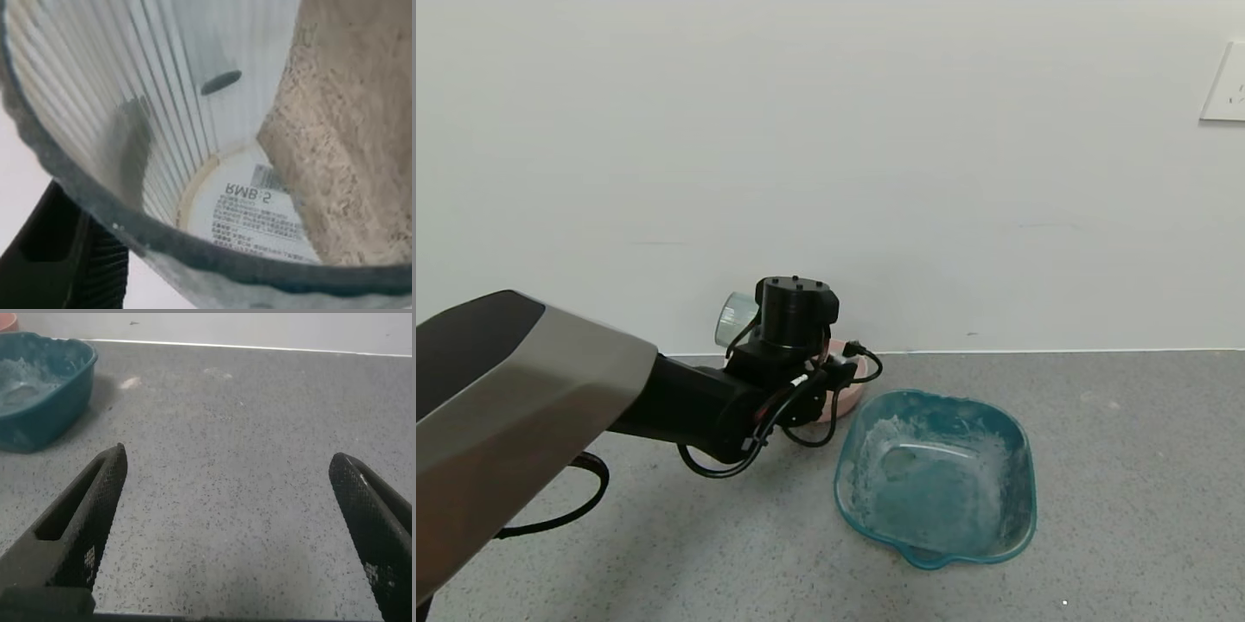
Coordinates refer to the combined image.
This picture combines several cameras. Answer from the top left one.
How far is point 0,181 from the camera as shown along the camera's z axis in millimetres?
469

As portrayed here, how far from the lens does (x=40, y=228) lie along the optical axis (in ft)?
0.286

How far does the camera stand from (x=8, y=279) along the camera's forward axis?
0.078m

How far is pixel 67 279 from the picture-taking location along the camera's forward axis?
0.077m

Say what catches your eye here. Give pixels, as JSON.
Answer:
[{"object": "cup", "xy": [330, 100]}]
